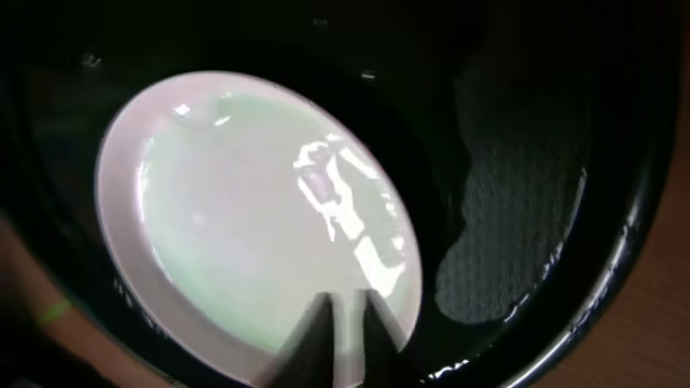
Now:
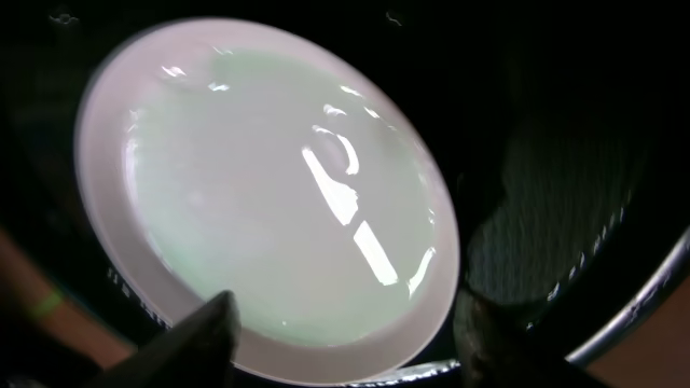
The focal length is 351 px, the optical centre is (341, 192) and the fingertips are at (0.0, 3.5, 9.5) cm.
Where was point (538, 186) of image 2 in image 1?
[493, 220]
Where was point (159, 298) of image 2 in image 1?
[158, 308]
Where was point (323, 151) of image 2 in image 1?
[310, 180]
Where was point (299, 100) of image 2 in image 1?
[285, 138]
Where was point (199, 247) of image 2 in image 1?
[200, 261]
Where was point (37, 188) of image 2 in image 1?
[55, 199]
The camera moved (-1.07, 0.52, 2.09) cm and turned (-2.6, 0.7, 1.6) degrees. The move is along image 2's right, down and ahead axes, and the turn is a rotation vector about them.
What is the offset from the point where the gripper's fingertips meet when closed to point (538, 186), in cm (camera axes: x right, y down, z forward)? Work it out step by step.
In image 1: (493, 220)
Lens distortion: small
With the camera's turn undone = (493, 220) rotated by (2.6, -0.7, -1.6) degrees = (488, 200)
Shift in x = 488 - 538 = -50 px
Pixels from centre = 488 - 341 = 147 px
Depth = (focal length * move right - pixels from centre * move ahead) / shift = (351 * (-1.07) - 147 * 2.09) / (-50) = (-375.57 - 307.23) / (-50) = -682.8 / (-50) = 13.7 cm
Right of the camera = (x - centre x) * depth / focal length = (538 - 341) * 13.7 / 351 = 7.7 cm
Down from the camera = (y - centre y) * depth / focal length = (186 - 192) * 13.7 / 351 = -0.2 cm
Offset = (right, down, depth) - fingertips = (7.7, -0.2, 13.7) - (0.0, 3.5, 9.5) = (7.7, -3.7, 4.2) cm
Is that point where the fingertips would close? no
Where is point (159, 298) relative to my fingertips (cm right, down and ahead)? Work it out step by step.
In image 1: (158, 308)
Lens distortion: small
With the camera's turn undone = (158, 308) rotated by (2.6, -0.7, -1.6) degrees = (158, 296)
Shift in y = 296 - 298 = -2 px, too small to triangulate
Depth: about 21.4 cm
Right of the camera: about -11.3 cm
Down from the camera: about 6.5 cm
Offset = (right, down, depth) - fingertips = (-11.3, 6.5, 21.4) - (0.0, 3.5, 9.5) = (-11.3, 3.0, 11.9) cm
Is that point where the fingertips would close? no
